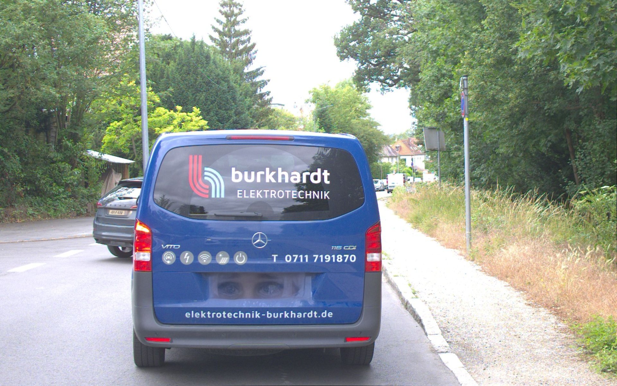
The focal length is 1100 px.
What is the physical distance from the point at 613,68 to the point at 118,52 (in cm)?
2266

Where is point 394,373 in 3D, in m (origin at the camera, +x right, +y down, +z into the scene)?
(0.67, 1.41, 8.47)

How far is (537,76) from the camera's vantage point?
22.7m

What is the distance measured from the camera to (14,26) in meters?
29.1

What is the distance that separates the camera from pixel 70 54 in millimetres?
30276

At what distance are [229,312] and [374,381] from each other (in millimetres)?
1226

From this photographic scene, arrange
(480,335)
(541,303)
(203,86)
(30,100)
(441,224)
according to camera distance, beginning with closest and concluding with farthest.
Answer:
(480,335) < (541,303) < (441,224) < (30,100) < (203,86)

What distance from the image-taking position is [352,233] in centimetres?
767

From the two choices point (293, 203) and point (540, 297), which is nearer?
point (293, 203)

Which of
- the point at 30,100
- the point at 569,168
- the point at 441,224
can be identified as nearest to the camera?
the point at 441,224

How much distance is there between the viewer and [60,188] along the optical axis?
3279 cm

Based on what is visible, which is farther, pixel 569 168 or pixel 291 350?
pixel 569 168

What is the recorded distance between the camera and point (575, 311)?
11.3 m

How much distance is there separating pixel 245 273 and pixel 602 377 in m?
2.79

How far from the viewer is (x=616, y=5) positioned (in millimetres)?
13156

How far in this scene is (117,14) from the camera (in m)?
33.9

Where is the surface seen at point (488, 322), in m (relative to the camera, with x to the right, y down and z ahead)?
(1.78, 1.29, 10.78)

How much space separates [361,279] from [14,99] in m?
22.1

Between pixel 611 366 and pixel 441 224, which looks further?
pixel 441 224

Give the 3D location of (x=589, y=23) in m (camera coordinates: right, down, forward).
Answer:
(3.29, -1.91, 12.80)

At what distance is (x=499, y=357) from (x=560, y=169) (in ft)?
63.7

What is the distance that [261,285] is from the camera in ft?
25.0

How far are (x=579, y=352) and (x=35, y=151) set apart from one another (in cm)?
2691
